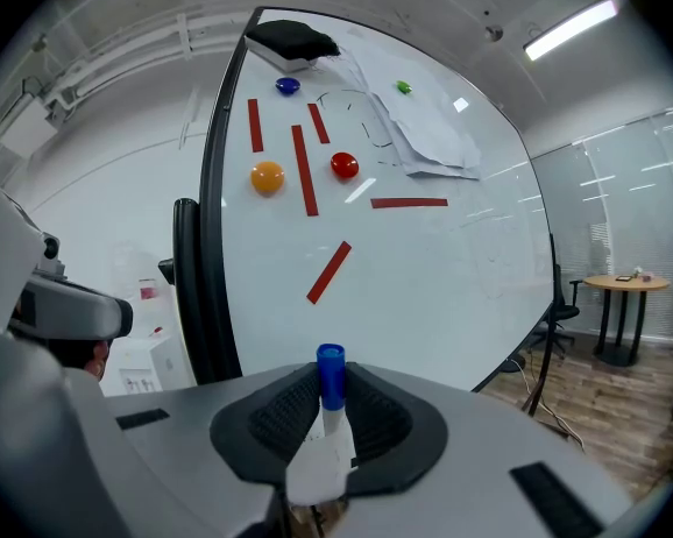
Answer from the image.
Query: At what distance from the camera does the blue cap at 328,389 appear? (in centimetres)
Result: 9.7 centimetres
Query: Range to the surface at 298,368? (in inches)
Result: 3.7 inches
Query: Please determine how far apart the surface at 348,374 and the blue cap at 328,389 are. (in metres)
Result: 0.018 metres
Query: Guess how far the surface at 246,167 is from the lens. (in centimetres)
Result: 14.0 centimetres
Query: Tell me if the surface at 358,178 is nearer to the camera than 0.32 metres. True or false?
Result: true
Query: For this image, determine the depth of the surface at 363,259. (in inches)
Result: 6.8 inches
